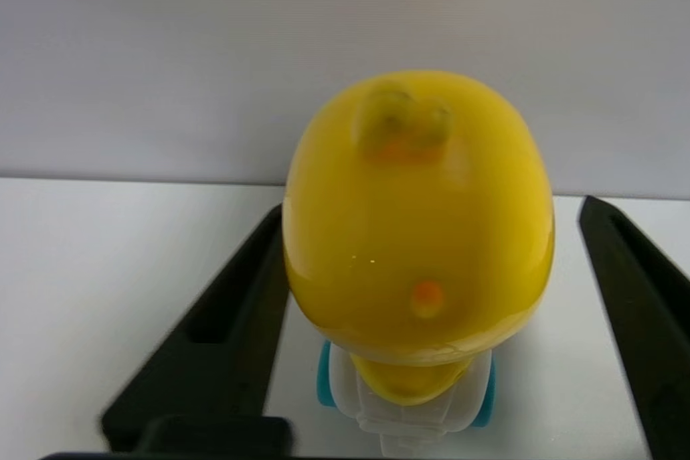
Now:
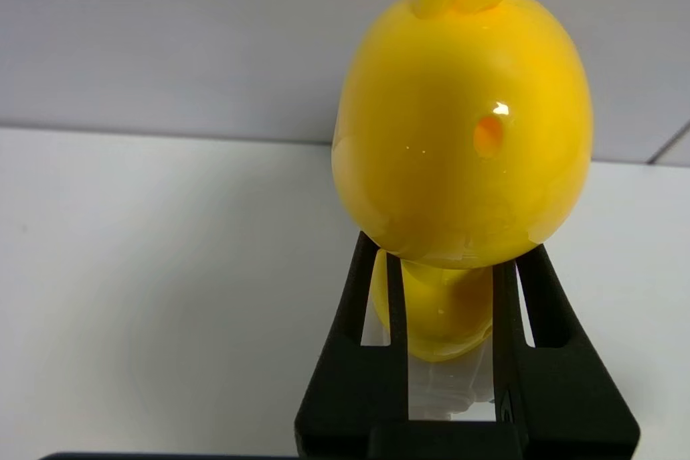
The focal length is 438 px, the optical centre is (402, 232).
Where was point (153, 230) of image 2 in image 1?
[117, 290]
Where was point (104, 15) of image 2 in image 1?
[43, 40]
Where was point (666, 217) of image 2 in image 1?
out of view
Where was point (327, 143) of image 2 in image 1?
hidden
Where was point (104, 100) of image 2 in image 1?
[60, 140]
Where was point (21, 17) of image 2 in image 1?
out of view
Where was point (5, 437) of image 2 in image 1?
out of view
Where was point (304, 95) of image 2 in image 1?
[292, 129]
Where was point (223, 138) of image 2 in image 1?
[202, 179]
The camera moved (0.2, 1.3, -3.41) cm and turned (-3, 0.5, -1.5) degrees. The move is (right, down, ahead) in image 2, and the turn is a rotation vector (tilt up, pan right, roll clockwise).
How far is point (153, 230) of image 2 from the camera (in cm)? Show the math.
In image 1: (117, 290)
Lens distortion: small
Without the rotation = (117, 290) rotated by (3, -0.5, 1.5) degrees = (112, 260)
Parallax in x = 112 - 153 = -41 px
Pixels from centre = 112 - 402 = -290 px
Depth = (focal length * move right - pixels from centre * move ahead) / parallax = (438 * 0.2 - (-290) * (-3.41)) / (-41) = (87.6 - 988.9) / (-41) = -901.3 / (-41) = 22.0 cm
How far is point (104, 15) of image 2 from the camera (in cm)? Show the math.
In image 1: (43, 40)
Lens distortion: small
Without the rotation = (43, 40) rotated by (3, -0.5, 1.5) degrees = (33, 1)
Parallax in x = 33 - 104 = -71 px
Pixels from centre = 33 - 402 = -369 px
Depth = (focal length * move right - pixels from centre * move ahead) / parallax = (438 * 0.2 - (-369) * (-3.41)) / (-71) = (87.6 - 1258.29) / (-71) = -1170.69 / (-71) = 16.5 cm
